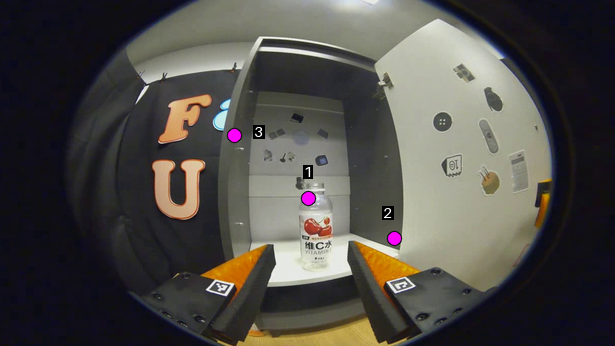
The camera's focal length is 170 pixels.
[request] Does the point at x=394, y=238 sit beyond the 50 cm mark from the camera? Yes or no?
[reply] No.
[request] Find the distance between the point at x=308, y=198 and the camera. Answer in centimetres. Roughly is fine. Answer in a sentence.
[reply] Its depth is about 30 cm.
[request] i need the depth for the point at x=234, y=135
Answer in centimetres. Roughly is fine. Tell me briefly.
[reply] Depth: 24 cm.
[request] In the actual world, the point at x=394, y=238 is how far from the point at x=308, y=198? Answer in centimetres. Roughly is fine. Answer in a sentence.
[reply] It comes to 25 cm.
